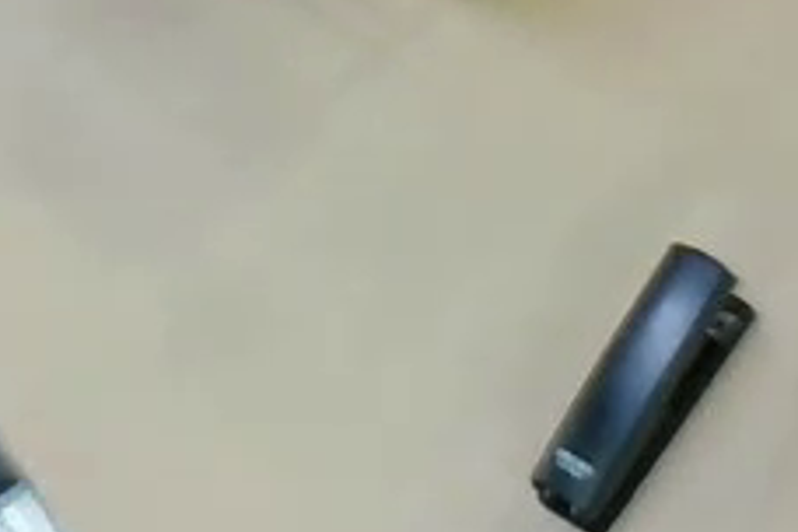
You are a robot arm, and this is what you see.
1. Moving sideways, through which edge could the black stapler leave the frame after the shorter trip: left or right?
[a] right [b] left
a
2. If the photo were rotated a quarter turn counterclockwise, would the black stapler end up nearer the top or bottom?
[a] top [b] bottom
a
